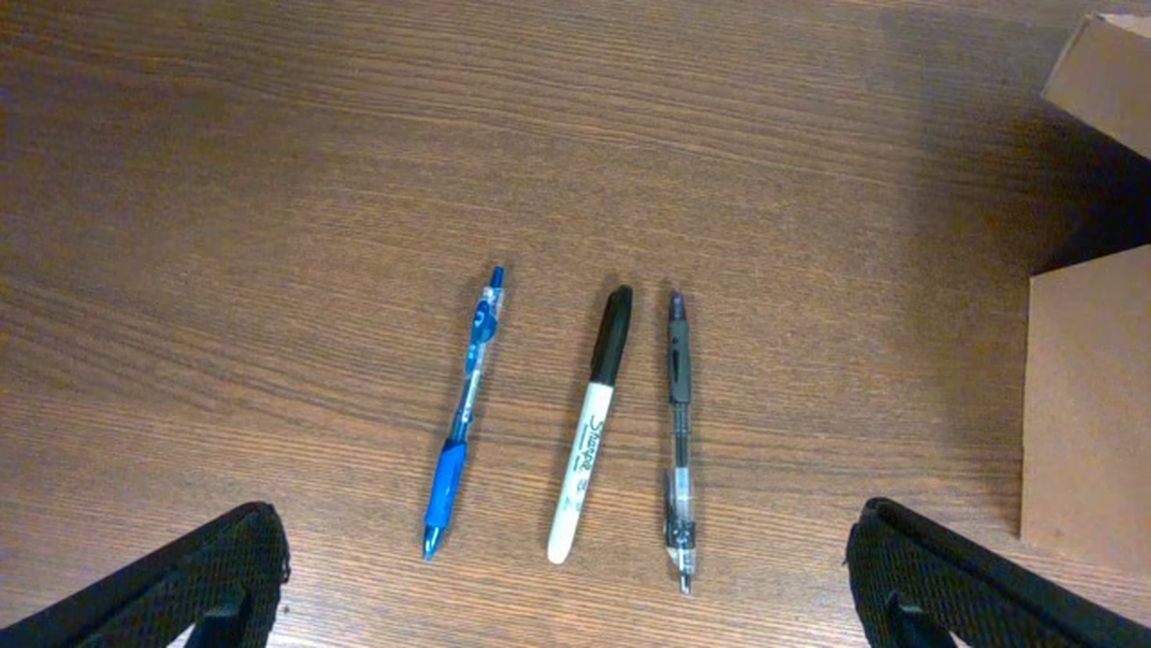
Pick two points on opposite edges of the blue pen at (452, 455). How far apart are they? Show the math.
Real size: about 14.4 cm
Opposite edges: (427, 559), (500, 267)
Size in the image = sqrt((500 - 427)^2 + (559 - 267)^2) = 301 px
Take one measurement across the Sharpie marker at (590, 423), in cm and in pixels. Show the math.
Real size: about 13.5 cm
Opposite edges: (557, 561), (624, 287)
Size in the image = sqrt((624 - 557)^2 + (561 - 287)^2) = 282 px
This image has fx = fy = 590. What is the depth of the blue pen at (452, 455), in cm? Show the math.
Distance = focal length * real size / size in the image = 590 * 14.4 / 301 = 28.2 cm
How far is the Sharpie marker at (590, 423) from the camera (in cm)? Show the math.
Distance = focal length * real size / size in the image = 590 * 13.5 / 282 = 28.2 cm
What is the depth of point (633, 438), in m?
0.288
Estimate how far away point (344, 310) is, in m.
0.298
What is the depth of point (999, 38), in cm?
32.2
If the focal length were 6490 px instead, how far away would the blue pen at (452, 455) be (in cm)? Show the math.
Distance = focal length * real size / size in the image = 6490 * 14.4 / 301 = 310.5 cm
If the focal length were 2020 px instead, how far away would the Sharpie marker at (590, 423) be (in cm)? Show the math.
Distance = focal length * real size / size in the image = 2020 * 13.5 / 282 = 96.7 cm
